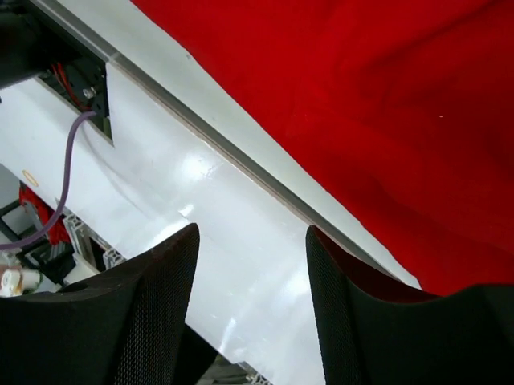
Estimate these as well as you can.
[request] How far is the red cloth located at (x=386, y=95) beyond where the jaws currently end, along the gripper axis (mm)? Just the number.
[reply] 56
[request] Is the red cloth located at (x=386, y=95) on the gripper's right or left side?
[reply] right
